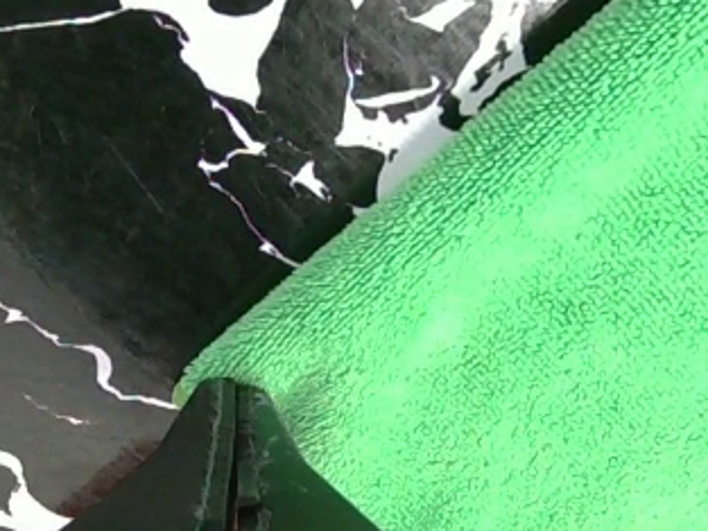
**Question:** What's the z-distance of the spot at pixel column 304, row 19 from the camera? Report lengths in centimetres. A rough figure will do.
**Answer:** approximately 13 centimetres

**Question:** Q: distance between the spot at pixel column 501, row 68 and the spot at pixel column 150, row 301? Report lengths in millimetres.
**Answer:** approximately 66 millimetres

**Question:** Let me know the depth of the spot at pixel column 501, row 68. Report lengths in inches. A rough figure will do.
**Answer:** approximately 5 inches

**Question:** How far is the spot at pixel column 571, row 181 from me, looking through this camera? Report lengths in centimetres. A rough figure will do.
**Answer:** approximately 13 centimetres

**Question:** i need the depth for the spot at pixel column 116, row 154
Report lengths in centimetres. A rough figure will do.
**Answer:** approximately 13 centimetres

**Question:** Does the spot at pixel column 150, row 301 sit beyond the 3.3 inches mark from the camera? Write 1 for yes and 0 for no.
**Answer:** 1

